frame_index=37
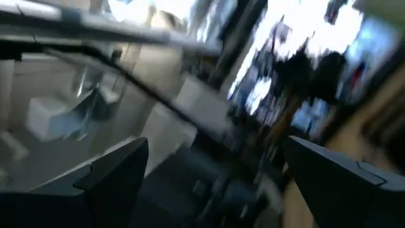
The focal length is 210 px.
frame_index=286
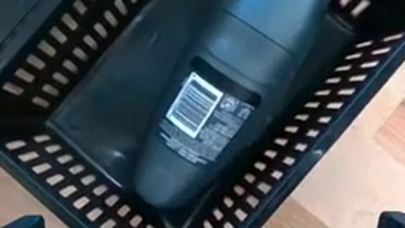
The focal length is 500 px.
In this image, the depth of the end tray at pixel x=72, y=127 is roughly 235 mm.
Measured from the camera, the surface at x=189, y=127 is 203 mm away.
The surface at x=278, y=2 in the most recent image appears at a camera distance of 194 mm.
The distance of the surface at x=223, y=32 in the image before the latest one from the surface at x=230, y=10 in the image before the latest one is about 189 mm.
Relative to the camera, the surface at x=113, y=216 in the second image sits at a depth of 201 mm.
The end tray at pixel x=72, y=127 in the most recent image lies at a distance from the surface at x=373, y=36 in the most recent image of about 142 mm.
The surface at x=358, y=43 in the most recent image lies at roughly 235 mm from the camera.
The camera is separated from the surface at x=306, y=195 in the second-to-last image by 89 mm.
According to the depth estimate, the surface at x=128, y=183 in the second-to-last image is 83 mm from the camera.
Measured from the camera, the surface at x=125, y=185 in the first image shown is 81 mm away.
